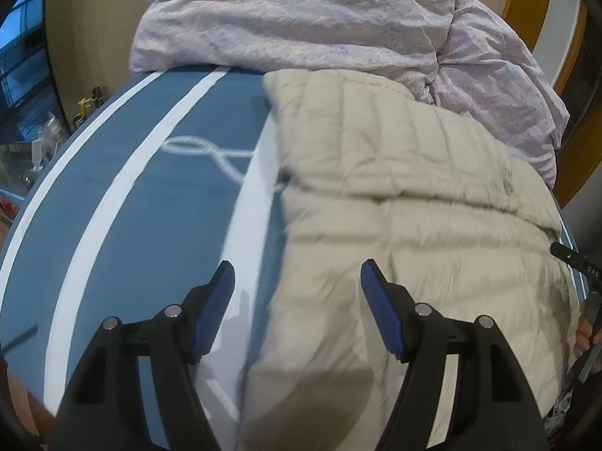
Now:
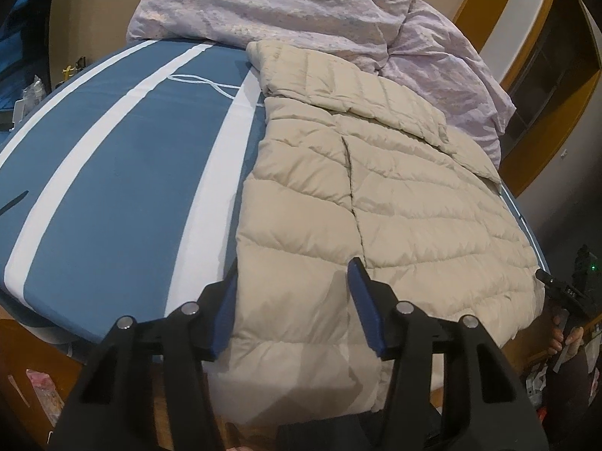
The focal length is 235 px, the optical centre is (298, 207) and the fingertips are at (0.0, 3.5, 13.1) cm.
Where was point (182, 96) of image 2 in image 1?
[176, 183]
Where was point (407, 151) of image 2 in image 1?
[471, 245]
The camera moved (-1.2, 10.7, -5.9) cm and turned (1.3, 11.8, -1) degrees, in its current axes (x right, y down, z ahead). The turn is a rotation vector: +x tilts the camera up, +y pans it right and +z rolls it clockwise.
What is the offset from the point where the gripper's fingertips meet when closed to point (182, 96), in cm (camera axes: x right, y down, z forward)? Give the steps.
Match in image 1: (176, 183)
Lens distortion: too large to triangulate
Depth by eye: about 22.0 cm
Right of the camera: about -13.2 cm
Down from the camera: about -12.6 cm
From the fingertips = (right, down, depth) - fingertips = (-13.2, -12.6, 22.0) - (0.0, 3.5, 13.1) = (-13.2, -16.1, 8.9) cm
Is that point where the fingertips would close? no
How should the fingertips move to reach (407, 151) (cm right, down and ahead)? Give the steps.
Match in image 1: (471, 245)
Lens distortion: too large to triangulate
Depth by eye: about 25.6 cm
Right of the camera: about 13.1 cm
Down from the camera: about -6.7 cm
From the fingertips = (right, down, depth) - fingertips = (13.1, -6.7, 25.6) - (0.0, 3.5, 13.1) = (13.1, -10.2, 12.5) cm
Is that point where the fingertips would close? no
